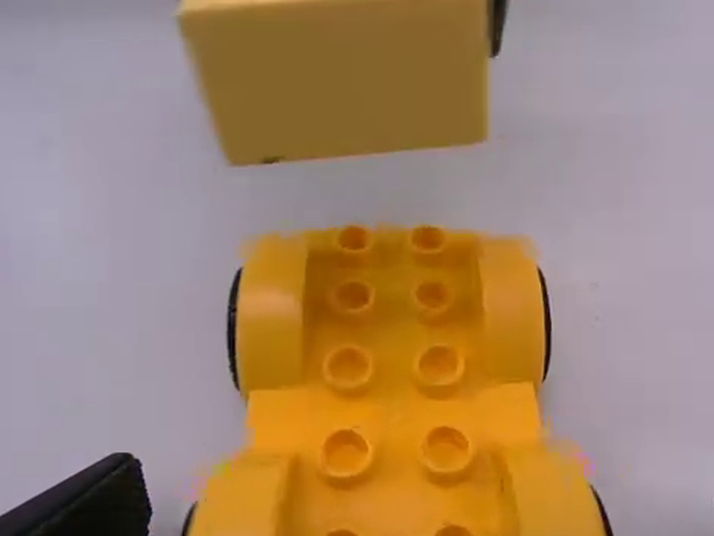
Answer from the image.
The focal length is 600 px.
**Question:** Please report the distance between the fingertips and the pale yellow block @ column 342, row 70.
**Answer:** 64 mm

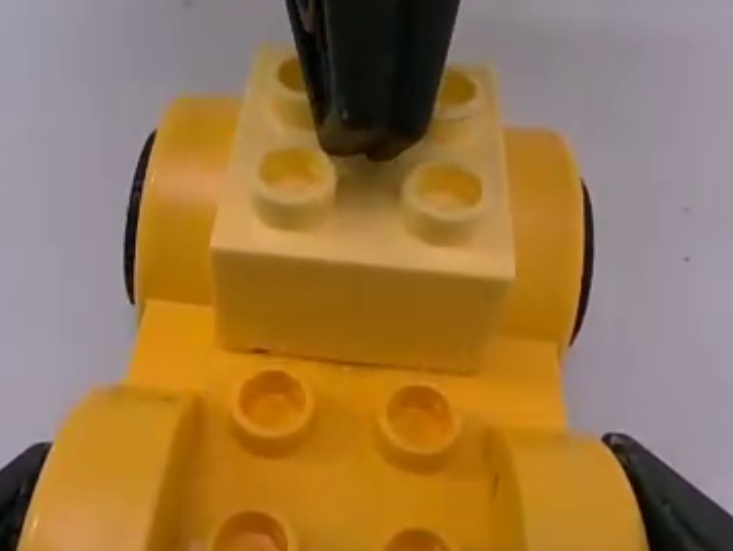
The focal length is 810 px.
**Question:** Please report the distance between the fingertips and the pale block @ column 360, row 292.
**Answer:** 26 mm

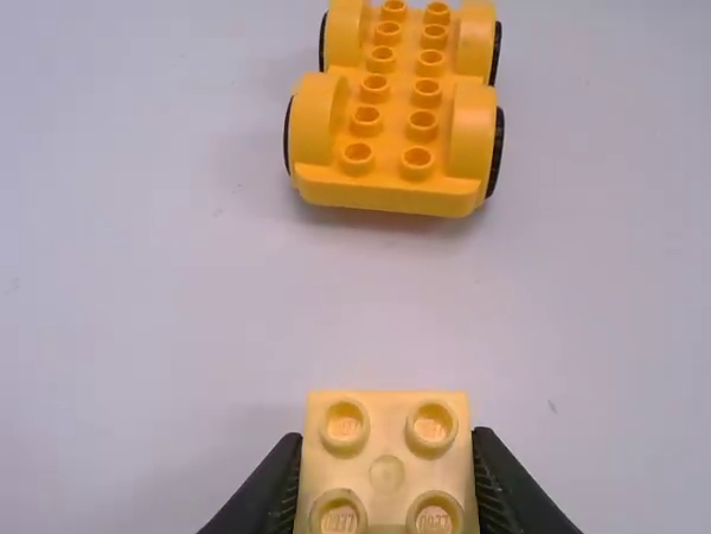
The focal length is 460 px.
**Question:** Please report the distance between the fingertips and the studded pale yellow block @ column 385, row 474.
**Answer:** 9 mm

